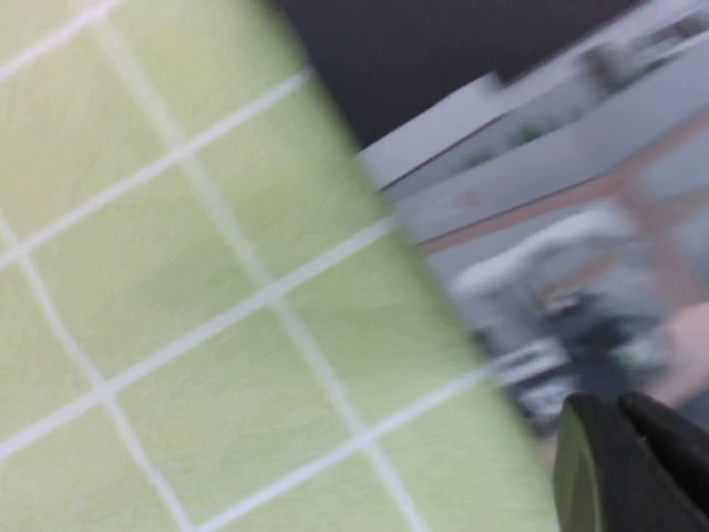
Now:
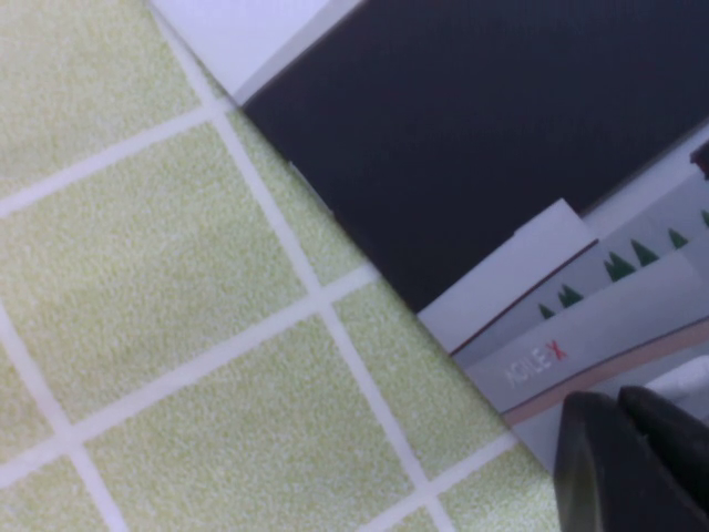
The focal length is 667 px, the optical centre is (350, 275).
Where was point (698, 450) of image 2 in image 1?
on the gripper
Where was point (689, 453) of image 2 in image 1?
on the gripper
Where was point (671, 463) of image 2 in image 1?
on the gripper
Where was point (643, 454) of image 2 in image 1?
on the gripper
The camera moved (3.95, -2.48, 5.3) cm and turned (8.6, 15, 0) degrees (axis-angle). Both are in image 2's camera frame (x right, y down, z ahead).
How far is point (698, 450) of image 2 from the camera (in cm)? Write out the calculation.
Same point in image 1: it moves with the camera, so can't triangulate
Estimated depth ~ 9.0 cm
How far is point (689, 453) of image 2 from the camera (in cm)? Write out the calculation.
Same point in image 1: it moves with the camera, so can't triangulate
Estimated depth ~ 9.0 cm
